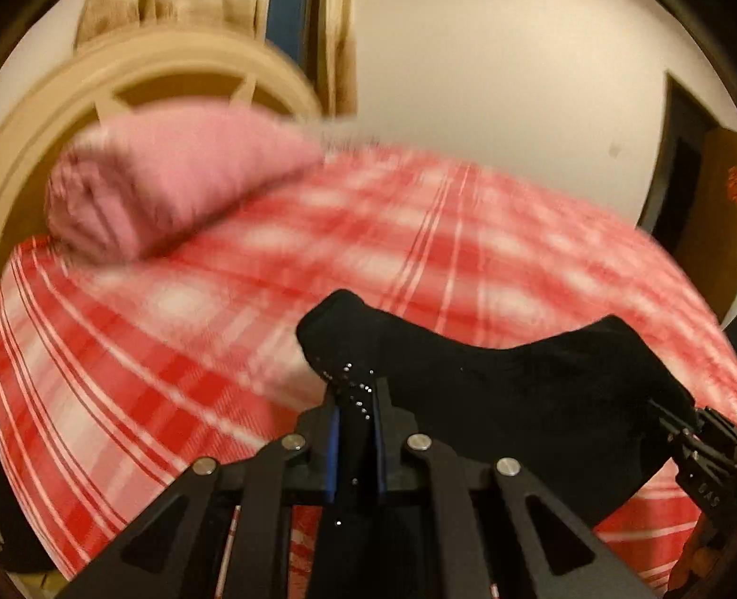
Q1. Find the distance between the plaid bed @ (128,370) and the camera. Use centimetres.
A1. 18.3

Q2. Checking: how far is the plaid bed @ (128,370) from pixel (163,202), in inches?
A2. 8.0

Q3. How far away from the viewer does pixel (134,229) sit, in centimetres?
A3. 28.1

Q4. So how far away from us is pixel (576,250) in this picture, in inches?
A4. 20.1

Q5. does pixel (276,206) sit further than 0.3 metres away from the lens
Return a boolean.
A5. true

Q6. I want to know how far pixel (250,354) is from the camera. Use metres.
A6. 0.218

